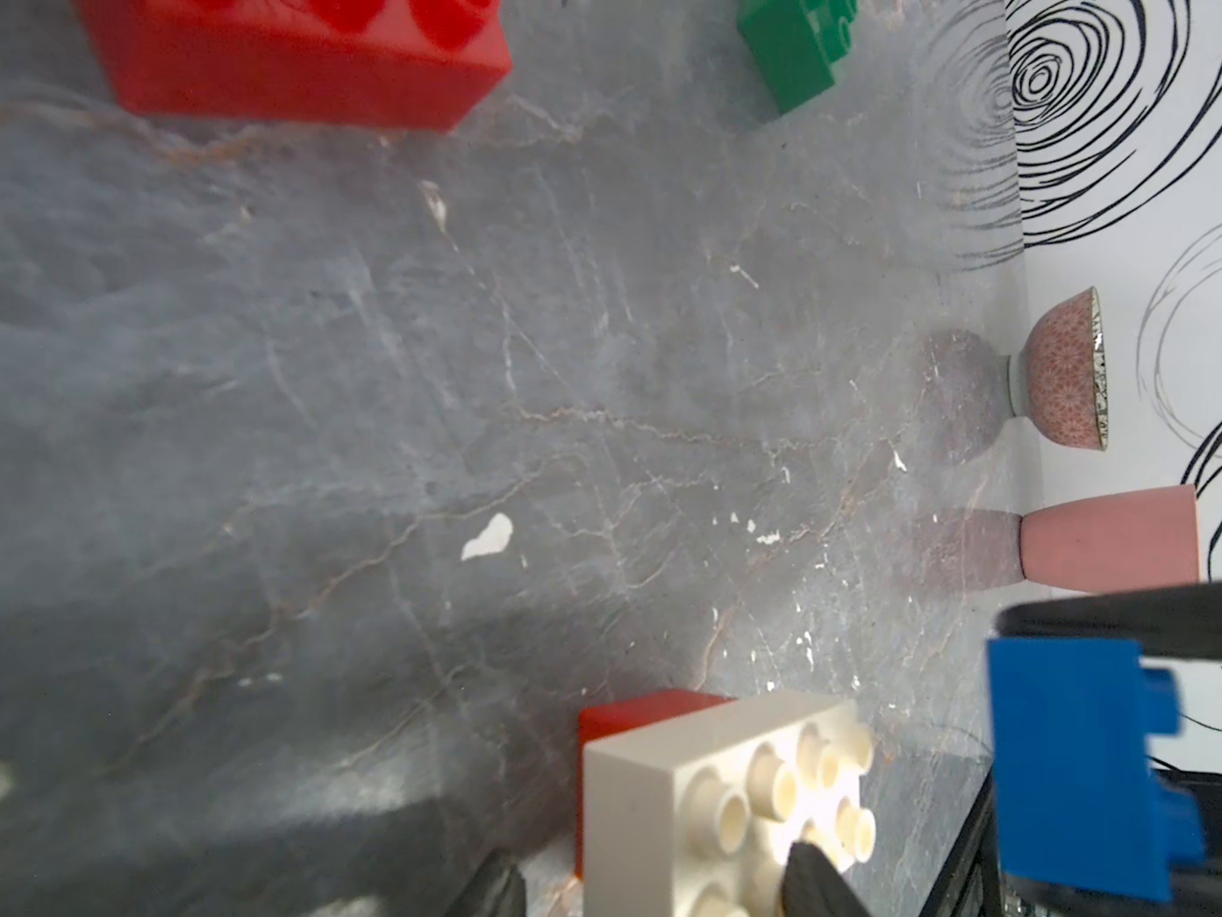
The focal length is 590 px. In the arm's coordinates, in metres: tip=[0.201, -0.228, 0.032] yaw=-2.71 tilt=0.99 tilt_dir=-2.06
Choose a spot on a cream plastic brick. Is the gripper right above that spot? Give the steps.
Cream plastic brick: at (681, 817)
Spot straight below the gripper: (648, 864)
Error right in the image ≈ -0.008 m (measured in the arm's xy plane; from this camera angle, the point appears right of the landing spot)
Error up in the image ≈ 0.012 m
Image right, in the arm's axes = (cos(yaw), sin(yaw)) = (cos(-2.71), sin(-2.71)) = (-0.908, -0.418)
Image up, in the arm's axes = (-sin(yaw), cos(yaw)) = (0.418, -0.908)
Move = error right · image right + error up · image up = -0.008 · (-0.908, -0.418) + 0.012 · (0.418, -0.908) = (0.012, -0.008) m
Goal = tip + move = (0.201, -0.228) + (0.012, -0.008) = (0.213, -0.236) m
Distance to move = √(0.012² + (-0.008)²) = 0.014 m
Lined up (within 0.02 m)? 0.014 < 0.02, so yes
